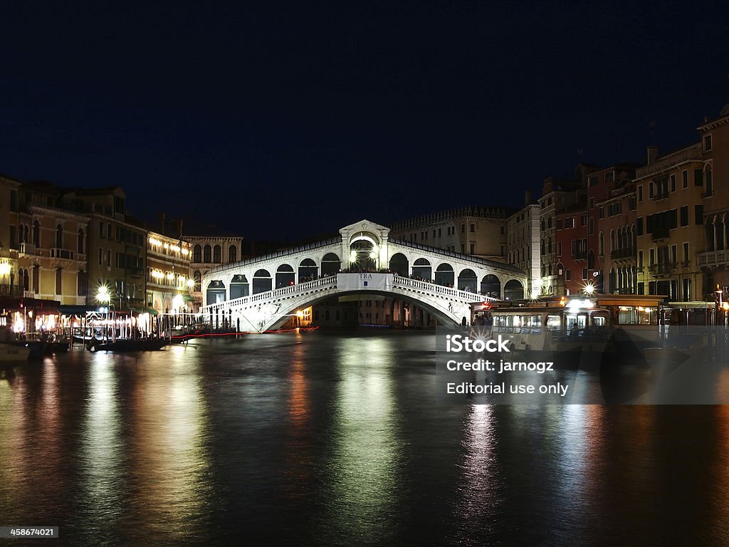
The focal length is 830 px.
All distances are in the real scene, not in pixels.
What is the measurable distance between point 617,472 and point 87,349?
126ft

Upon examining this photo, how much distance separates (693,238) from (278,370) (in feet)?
92.8

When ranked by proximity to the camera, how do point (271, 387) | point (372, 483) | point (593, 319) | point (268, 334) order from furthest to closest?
point (268, 334), point (593, 319), point (271, 387), point (372, 483)

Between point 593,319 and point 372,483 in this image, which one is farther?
point 593,319

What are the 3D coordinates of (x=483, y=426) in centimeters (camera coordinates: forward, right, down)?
(1474, 210, 270)

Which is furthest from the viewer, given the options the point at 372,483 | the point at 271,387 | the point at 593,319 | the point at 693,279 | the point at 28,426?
the point at 693,279

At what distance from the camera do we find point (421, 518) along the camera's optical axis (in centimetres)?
828

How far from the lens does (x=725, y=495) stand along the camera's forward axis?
30.4 feet

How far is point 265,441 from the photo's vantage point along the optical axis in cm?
1311

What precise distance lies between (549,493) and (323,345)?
42.1 metres

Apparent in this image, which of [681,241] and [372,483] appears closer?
[372,483]

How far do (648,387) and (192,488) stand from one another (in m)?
15.5

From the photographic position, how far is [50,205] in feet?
185

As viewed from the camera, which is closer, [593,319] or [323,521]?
[323,521]

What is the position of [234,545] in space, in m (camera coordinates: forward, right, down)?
(7.39, -1.15, 2.41)

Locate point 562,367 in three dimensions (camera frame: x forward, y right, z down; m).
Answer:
(31.27, 7.44, 3.51)

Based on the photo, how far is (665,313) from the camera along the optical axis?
4688cm

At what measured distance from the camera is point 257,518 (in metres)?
8.33

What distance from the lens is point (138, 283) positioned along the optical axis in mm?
71438

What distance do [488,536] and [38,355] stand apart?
1266 inches

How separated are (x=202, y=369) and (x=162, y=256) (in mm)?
51211

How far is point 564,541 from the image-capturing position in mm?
7531

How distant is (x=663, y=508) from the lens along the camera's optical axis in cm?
869
